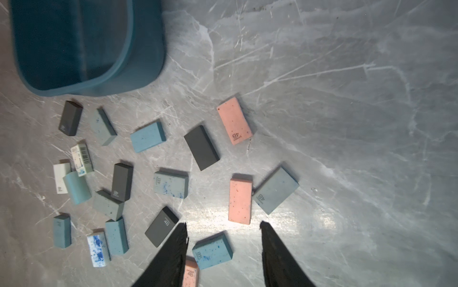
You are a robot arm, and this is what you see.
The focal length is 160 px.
For a vector drawn from the black eraser seen at column 205, row 157 to the grey-blue eraser seen at column 280, row 185 in image coordinates, does its horizontal component point right or left? right
Which way would you flick the grey-blue eraser seen at column 280, row 185, left or right from the camera's view, to shrink its gap to the black eraser seen at column 205, row 157? left
